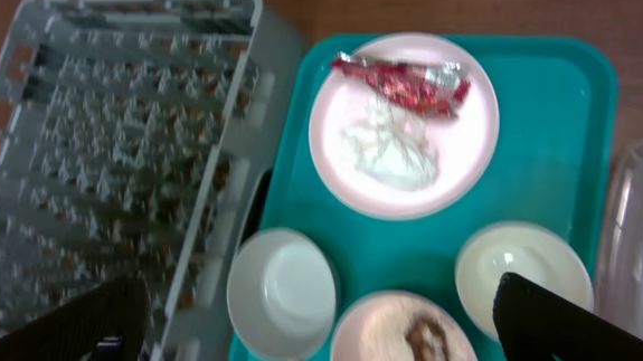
If this photo were rotated a quarter turn clockwise, which part would the small pale pink plate at 463,138 end up in, bottom or top?
=> bottom
To fix the centring error on the red wrapper, should the camera be rotated left or right?
=> right
Suppose a robot must pull the red wrapper, not push it, so it ends up further off-centre in the image. Which side of the red wrapper should the gripper hold, right or left?
=> right
